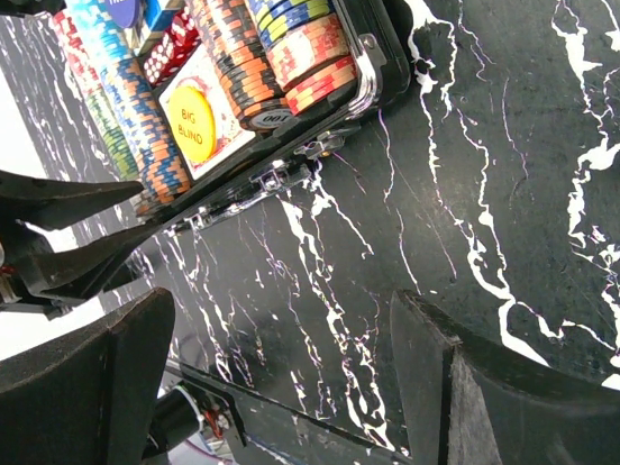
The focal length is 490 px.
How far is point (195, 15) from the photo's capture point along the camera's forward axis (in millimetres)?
251

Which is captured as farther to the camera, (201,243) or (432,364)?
(201,243)

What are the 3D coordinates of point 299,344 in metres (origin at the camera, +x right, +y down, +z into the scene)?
(-0.009, 0.090, 0.390)

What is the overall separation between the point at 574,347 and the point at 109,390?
202 millimetres

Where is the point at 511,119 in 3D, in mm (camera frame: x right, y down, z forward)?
(84, -47, 203)

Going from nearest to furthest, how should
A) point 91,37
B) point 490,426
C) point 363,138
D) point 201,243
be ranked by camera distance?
1. point 490,426
2. point 363,138
3. point 91,37
4. point 201,243

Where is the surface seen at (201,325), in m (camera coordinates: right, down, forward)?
(-0.117, 0.100, 0.521)

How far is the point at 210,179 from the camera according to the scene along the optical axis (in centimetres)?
30.6

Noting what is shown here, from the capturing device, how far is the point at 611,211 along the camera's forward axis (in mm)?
188

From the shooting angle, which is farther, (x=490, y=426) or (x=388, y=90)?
(x=388, y=90)

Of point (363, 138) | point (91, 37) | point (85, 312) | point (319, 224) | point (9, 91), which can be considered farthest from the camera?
point (85, 312)

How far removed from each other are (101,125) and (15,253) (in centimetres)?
15.0

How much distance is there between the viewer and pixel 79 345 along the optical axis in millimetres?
94

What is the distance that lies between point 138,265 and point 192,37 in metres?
0.363

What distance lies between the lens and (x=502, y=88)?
0.201 metres

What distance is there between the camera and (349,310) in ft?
1.074

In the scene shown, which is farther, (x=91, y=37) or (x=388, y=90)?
(x=91, y=37)

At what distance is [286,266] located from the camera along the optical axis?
36.2 cm

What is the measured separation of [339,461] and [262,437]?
132mm

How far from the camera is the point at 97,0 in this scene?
0.348 m

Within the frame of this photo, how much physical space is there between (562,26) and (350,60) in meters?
0.081

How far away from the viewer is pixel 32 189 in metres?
0.297

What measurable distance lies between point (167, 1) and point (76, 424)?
278 millimetres
